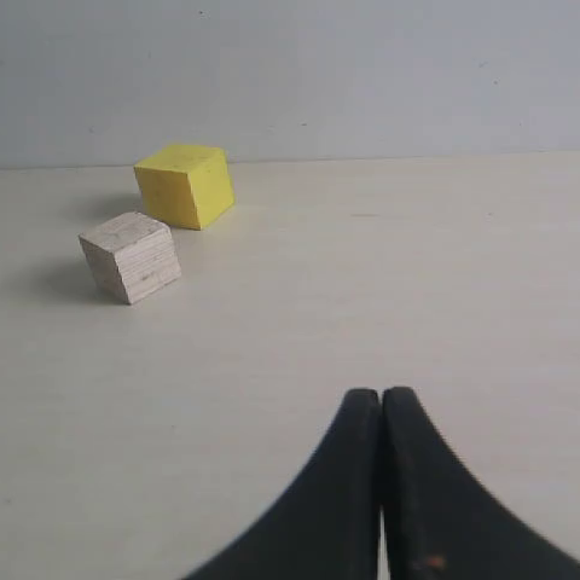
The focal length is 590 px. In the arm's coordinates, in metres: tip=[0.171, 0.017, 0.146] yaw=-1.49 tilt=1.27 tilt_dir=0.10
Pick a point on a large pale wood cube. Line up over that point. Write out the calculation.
Large pale wood cube: at (128, 250)
Spot straight below the gripper: below the image
Gap right in the image ≈ -0.190 m
Gap up in the image ≈ 0.295 m
Image right, in the arm's axes = (cos(yaw), sin(yaw)) = (cos(-1.49), sin(-1.49)) = (0.081, -0.997)
Image up, in the arm's axes = (-sin(yaw), cos(yaw)) = (0.997, 0.081)
Move = gap right · image right + gap up · image up = -0.190 · (0.081, -0.997) + 0.295 · (0.997, 0.081) = (0.279, 0.213) m
Target = tip + move = (0.171, 0.017) + (0.279, 0.213) = (0.450, 0.230) m
Length of the move = √(0.279² + 0.213²) = 0.351 m
Lined up already (within 0.02 m)? 0.351 ≥ 0.02, so no
